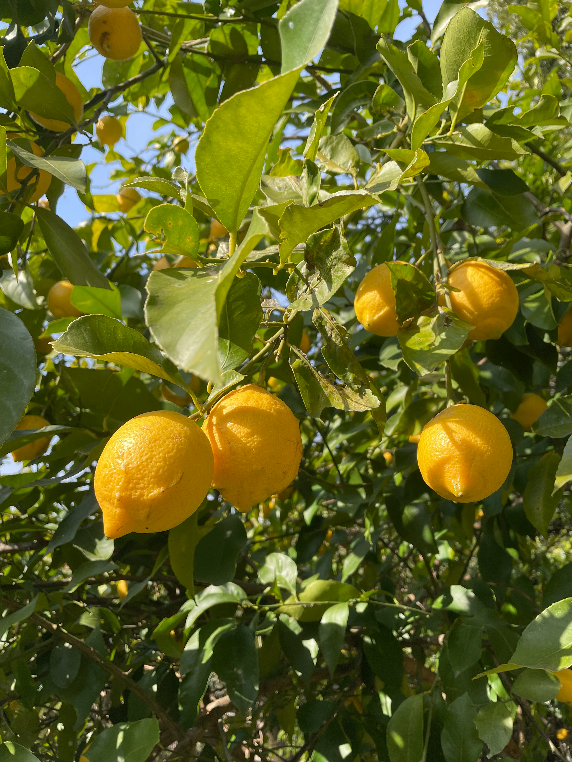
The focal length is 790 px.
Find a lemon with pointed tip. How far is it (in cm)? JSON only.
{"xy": [153, 474], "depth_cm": 44.8}
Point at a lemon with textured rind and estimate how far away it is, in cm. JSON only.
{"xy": [253, 445], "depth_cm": 47.7}
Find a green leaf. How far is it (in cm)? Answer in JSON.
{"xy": [245, 146], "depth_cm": 39.1}
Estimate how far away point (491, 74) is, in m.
0.563
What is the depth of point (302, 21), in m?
0.385
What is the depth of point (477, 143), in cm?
57.2
